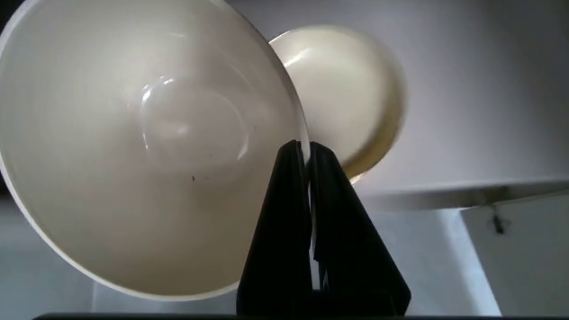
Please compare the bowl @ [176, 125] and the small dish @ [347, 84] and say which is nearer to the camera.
bowl

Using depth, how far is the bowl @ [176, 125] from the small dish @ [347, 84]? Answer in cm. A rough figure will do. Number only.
16

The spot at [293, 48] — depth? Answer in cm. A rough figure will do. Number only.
28

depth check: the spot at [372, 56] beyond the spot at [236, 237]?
Yep

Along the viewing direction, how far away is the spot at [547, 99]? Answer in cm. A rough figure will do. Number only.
23

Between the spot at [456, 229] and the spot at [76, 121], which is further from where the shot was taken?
spot at [456, 229]

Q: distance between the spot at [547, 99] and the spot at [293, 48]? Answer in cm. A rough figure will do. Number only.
21

